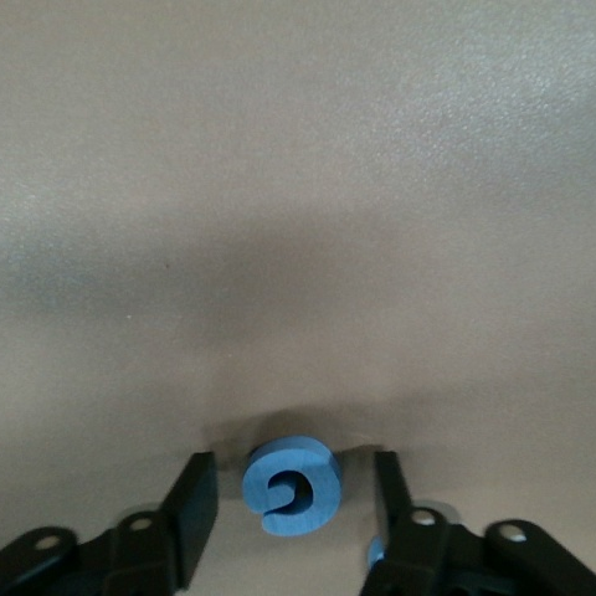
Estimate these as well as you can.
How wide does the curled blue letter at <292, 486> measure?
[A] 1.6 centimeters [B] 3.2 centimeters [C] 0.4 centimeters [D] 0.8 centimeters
B
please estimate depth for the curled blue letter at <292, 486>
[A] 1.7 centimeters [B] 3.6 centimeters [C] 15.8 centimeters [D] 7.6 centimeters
C
